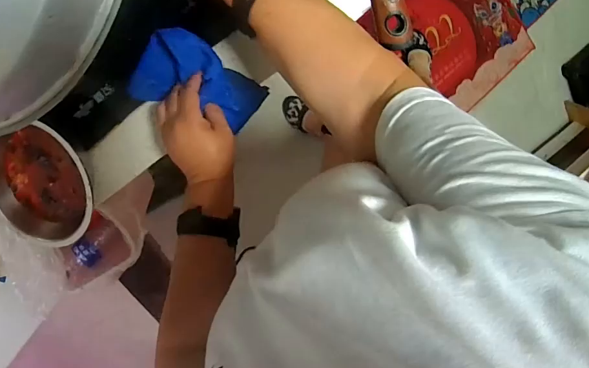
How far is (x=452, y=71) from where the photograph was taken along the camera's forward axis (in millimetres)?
1286

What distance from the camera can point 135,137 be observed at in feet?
1.791

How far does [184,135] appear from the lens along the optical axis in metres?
0.453

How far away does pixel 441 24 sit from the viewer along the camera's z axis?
1246 mm

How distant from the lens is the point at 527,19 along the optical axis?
1271 mm

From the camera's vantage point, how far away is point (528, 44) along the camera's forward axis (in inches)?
51.16

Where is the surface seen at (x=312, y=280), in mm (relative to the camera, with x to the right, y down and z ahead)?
(13, 61, 248)

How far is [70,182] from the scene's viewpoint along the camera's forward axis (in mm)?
538

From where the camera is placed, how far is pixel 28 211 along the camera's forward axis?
51.6 cm

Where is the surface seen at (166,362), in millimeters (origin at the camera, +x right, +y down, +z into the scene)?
(-128, 194, 382)

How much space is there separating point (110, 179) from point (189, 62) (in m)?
0.234

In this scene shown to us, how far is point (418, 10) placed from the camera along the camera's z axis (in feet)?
4.007

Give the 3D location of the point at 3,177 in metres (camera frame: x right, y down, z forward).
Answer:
(-0.463, -0.009, 0.516)
